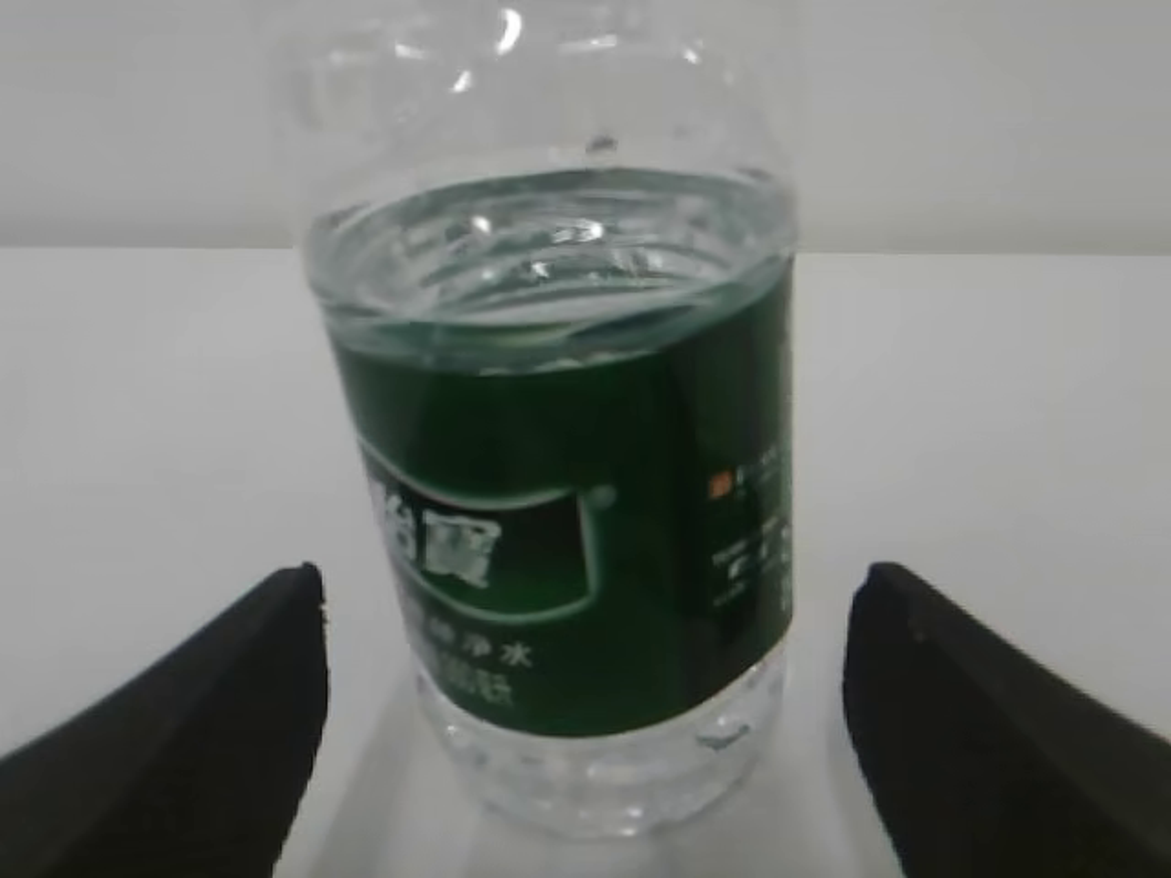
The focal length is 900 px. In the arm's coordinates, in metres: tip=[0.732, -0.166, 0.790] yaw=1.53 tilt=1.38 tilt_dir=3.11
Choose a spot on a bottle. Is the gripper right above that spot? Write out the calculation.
Bottle: pixel (560, 496)
Going straight down, the gripper lands at: (580, 594)
Gap right in the picture: about -0.002 m
Gap up in the picture: about -0.009 m (measured in the arm's xy plane; from this camera angle, the point appears above the landing spot)
Picture right, in the arm's axes = (cos(yaw), sin(yaw)) = (cos(1.53), sin(1.53)) = (0.041, 0.999)
Picture up, in the arm's axes = (-sin(yaw), cos(yaw)) = (-0.999, 0.041)
Move = gap right * picture right + gap up * picture up = -0.002 * (0.041, 0.999) + (-0.009) * (-0.999, 0.041) = (0.009, -0.002) m
Target = tip + move = (0.732, -0.166) + (0.009, -0.002) = (0.741, -0.168) m
Distance to move = sqrt(0.009^2 + (-0.002)^2) = 0.009 m
Lined up (within 0.02 m)? 0.009 < 0.02, so yes
